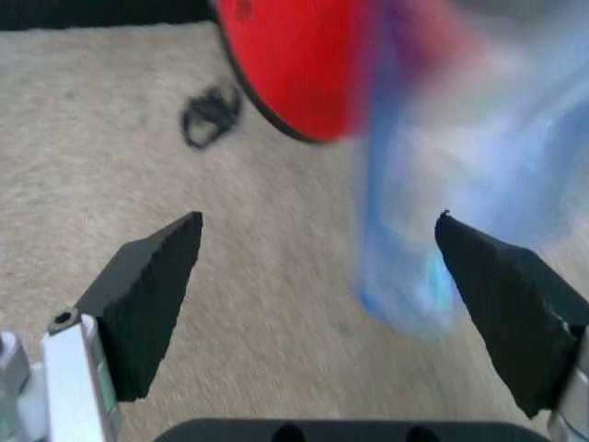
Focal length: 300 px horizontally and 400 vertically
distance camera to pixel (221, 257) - 353 mm
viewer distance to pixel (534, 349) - 79 mm
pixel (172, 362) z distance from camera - 305 mm
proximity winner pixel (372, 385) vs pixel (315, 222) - Pixel (372, 385)
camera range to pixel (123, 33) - 426 mm
